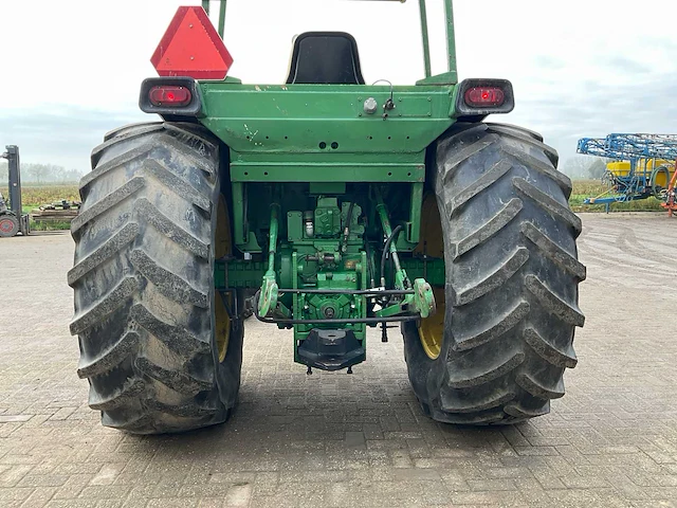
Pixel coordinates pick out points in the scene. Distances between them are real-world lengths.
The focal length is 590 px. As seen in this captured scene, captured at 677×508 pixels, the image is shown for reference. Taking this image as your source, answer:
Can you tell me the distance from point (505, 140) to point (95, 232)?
2163mm

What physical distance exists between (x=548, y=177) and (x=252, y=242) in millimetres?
1820

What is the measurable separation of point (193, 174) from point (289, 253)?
3.15 ft

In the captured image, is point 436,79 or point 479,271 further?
point 436,79

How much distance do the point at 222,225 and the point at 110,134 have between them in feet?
2.96

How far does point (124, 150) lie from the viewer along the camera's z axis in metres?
3.07

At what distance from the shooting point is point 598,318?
711cm

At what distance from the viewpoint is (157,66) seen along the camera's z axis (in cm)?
303

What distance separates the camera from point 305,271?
364 centimetres

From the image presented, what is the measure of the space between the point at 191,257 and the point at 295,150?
0.86 metres

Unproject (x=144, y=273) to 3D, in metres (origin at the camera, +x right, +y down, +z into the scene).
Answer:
(-0.88, 0.09, 2.68)

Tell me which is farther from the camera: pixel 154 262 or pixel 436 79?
pixel 436 79

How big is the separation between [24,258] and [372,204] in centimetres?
1196

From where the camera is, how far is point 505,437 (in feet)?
11.7

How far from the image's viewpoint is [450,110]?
3.15 metres

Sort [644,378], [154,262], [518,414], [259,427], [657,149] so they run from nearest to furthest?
[154,262]
[518,414]
[259,427]
[644,378]
[657,149]

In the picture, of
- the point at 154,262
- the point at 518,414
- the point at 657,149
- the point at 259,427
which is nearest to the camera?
the point at 154,262

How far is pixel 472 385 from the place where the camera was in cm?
299

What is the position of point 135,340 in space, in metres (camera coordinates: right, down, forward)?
(-0.94, 0.40, 2.73)

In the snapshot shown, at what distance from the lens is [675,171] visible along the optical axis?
74.9 ft

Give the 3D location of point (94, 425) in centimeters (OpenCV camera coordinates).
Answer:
(-157, 110, 379)

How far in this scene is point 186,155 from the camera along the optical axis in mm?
3025

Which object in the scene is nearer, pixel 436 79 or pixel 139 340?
pixel 139 340
